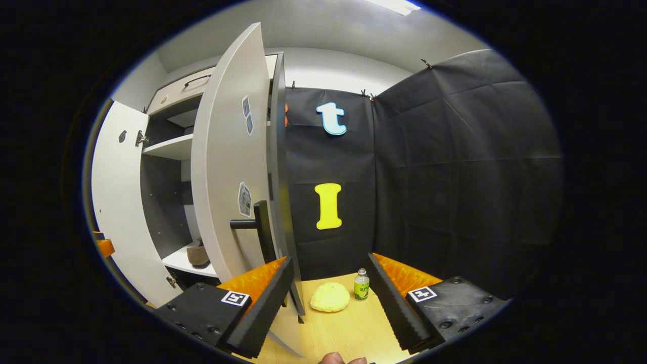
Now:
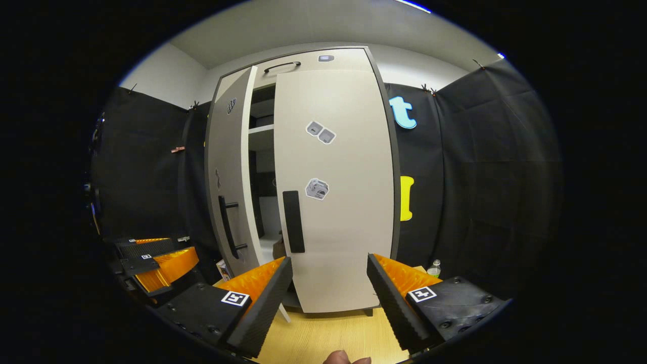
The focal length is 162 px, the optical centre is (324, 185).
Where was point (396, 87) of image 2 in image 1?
[331, 93]
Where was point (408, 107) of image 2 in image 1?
[340, 113]
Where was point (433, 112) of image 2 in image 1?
[368, 118]
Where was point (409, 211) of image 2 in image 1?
[337, 218]
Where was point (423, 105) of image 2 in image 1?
[358, 111]
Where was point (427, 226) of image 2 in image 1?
[362, 233]
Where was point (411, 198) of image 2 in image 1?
[339, 205]
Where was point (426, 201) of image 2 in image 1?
[358, 208]
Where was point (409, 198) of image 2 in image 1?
[336, 206]
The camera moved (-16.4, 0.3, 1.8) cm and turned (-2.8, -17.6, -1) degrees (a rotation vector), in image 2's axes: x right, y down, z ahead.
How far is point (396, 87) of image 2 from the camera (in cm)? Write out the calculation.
Match in image 1: (331, 93)
Lens distortion: too large to triangulate
Estimated depth ≈ 90.9 cm
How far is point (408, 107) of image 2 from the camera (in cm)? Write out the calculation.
Match in image 1: (340, 113)
Lens distortion: too large to triangulate
Estimated depth ≈ 89.8 cm
